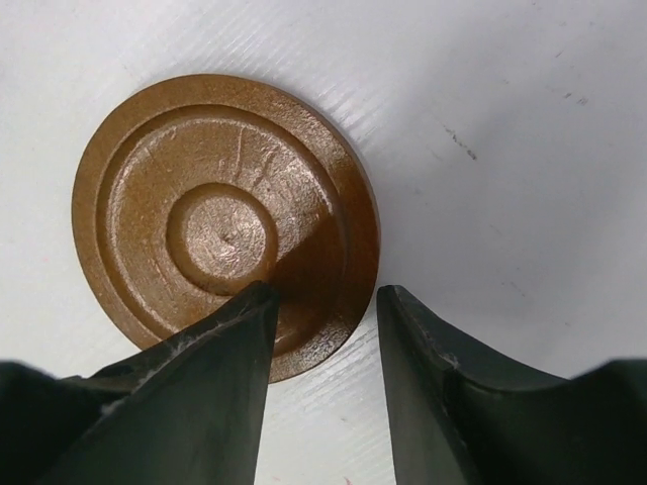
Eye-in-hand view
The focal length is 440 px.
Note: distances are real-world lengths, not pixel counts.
The spot at x=245, y=59 lies at a distance from the spot at x=474, y=296 of about 0.109 meters.
Seen from the camera, the spot at x=621, y=32 lies at a depth of 0.120 meters.
Going straight from the spot at x=216, y=280 to the spot at x=273, y=31 covers 0.084 meters.
Going straight from the spot at x=621, y=32 to the spot at x=274, y=42 covers 0.102 meters.
The camera is separated from the spot at x=216, y=280 by 0.153 meters.
